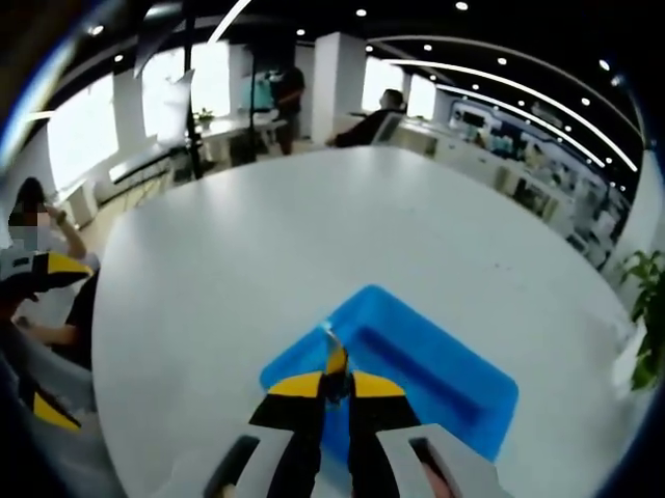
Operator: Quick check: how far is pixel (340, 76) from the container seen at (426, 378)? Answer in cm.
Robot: approximately 389.3 cm
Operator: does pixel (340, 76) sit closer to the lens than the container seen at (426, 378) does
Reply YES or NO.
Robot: NO
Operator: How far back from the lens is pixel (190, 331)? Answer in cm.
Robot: approximately 19.2 cm
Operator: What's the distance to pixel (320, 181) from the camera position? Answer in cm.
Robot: approximately 50.3 cm
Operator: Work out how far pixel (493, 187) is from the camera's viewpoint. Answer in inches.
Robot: approximately 73.0 in
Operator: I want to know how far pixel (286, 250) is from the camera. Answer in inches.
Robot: approximately 11.9 in
